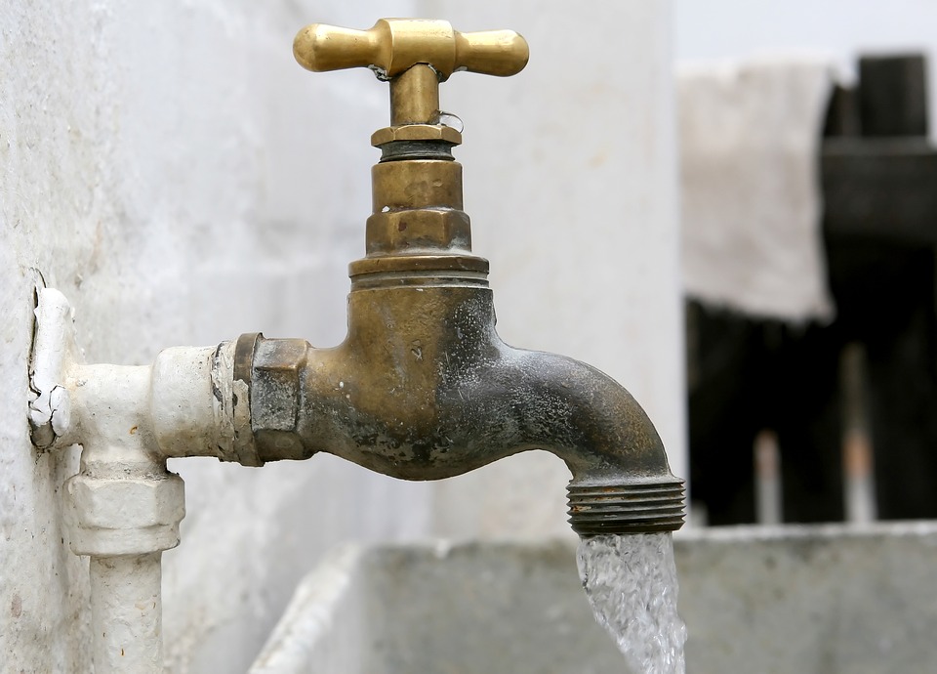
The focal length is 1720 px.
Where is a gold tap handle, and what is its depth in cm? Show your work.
Location: (410, 48)
Edges: (293, 46), (527, 52)
Apparent size = sqrt((527 - 293)^2 + (52 - 46)^2) = 234 px
Physical size: about 5.4 cm
Distance from the camera = focal length * physical size / apparent size = 1720 * 5.4 / 234 = 39.7 cm
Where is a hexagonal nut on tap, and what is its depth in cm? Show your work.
Location: (277, 396)
Edges: (275, 457), (278, 339)
Apparent size = sqrt((278 - 275)^2 + (457 - 339)^2) = 118 px
Physical size: about 2.7 cm
Distance from the camera = focal length * physical size / apparent size = 1720 * 2.7 / 118 = 39.4 cm
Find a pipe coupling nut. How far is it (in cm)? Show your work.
Location: (124, 514)
Edges: (65, 517), (184, 510)
Apparent size = sqrt((184 - 65)^2 + (517 - 510)^2) = 119 px
Physical size: about 2.6 cm
Distance from the camera = focal length * physical size / apparent size = 1720 * 2.6 / 119 = 37.6 cm
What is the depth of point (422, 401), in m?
0.395
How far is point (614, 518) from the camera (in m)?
0.394
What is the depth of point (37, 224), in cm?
37.8
